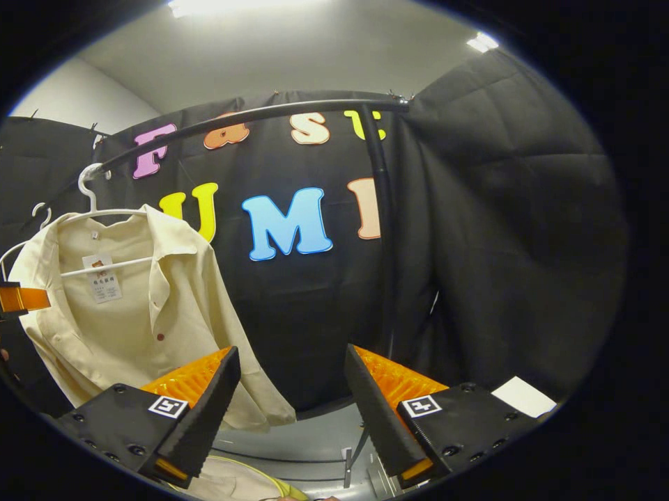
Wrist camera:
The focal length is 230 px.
est. distance the shirt at pixel column 125, row 306 to the rail at pixel column 264, row 115 (inches): 15
camera depth of the rail at pixel column 264, row 115 (inches): 8
depth to the shirt at pixel column 125, row 306 (inches): 9
